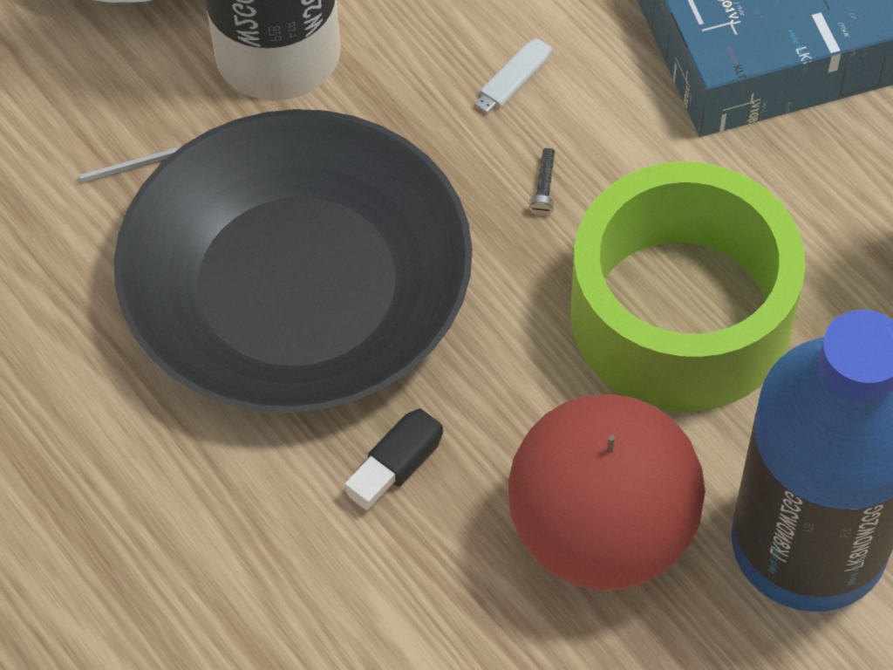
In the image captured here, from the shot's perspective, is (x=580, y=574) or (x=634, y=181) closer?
(x=580, y=574)

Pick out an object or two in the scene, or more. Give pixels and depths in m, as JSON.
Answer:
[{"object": "plate", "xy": [293, 260], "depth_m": 1.005}, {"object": "bottle", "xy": [821, 469], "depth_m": 0.821}]

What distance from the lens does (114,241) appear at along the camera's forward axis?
101.6 cm

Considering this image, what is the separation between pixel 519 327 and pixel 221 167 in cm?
15.5

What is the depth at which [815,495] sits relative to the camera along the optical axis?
2.732 ft

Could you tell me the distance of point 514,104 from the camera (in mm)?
1051

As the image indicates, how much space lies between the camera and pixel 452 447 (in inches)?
37.80

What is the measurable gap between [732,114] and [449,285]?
0.162 meters

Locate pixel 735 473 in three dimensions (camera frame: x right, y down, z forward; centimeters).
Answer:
(12.3, 5.9, 95.2)

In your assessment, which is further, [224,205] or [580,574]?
[224,205]

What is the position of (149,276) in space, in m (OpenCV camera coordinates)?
(-0.131, -0.026, 0.987)

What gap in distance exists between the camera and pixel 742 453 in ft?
3.138

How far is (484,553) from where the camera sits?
935 millimetres

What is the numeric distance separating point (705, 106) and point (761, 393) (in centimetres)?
21.6

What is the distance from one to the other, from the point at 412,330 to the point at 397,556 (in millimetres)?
102

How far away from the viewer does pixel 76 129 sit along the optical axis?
3.438 feet

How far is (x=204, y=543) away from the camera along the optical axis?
93.9cm

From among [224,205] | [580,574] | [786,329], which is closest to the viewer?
[580,574]
